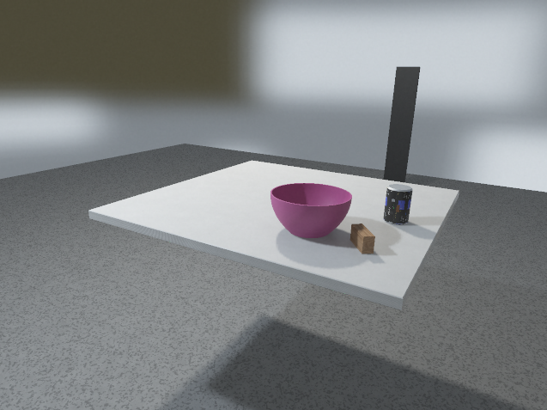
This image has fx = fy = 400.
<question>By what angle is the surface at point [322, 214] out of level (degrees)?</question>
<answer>79 degrees</answer>
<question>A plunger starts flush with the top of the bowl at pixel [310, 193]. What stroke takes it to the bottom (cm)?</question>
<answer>10.3cm</answer>
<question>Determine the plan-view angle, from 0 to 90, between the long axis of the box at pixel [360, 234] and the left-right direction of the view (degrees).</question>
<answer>81 degrees</answer>
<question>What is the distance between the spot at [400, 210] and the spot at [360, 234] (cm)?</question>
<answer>24.8cm</answer>
